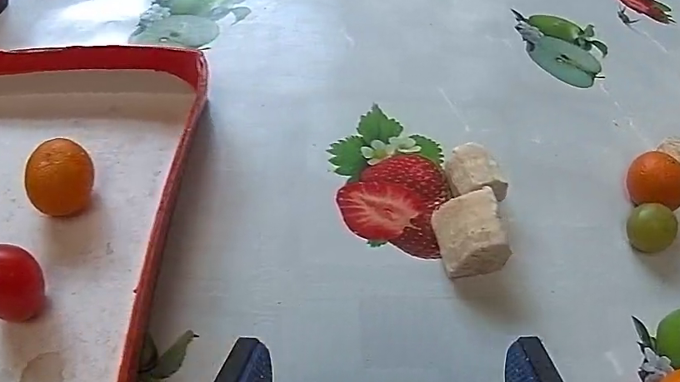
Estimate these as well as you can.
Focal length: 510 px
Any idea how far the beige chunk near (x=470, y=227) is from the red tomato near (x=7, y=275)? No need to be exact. Approximately 19 centimeters.
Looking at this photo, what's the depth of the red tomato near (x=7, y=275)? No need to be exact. Approximately 16 centimeters.
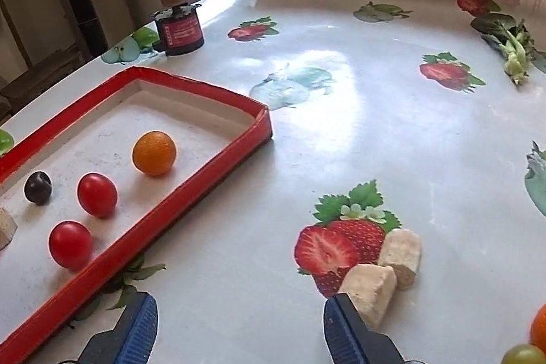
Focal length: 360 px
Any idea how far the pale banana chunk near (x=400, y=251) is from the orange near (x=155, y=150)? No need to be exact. Approximately 18 centimeters.
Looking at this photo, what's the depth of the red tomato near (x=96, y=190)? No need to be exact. Approximately 25 centimeters.
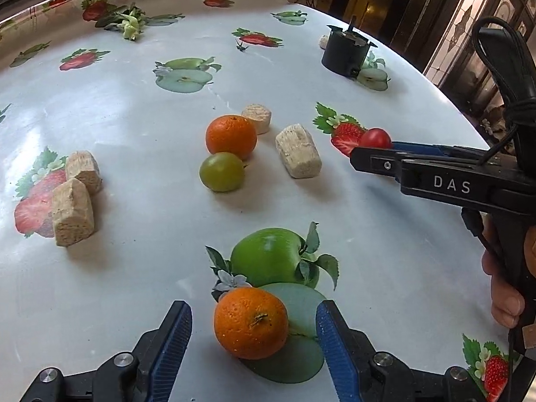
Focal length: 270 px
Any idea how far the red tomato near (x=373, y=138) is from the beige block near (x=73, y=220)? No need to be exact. Approximately 22 centimeters.
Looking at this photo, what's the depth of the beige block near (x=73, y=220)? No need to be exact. Approximately 13 centimeters.
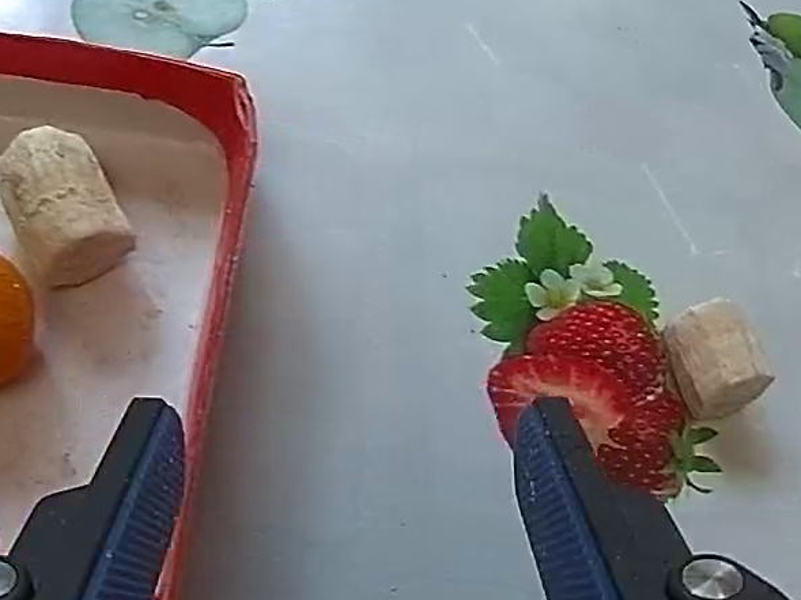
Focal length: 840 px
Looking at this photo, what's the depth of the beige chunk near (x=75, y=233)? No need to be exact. Approximately 19 centimeters.
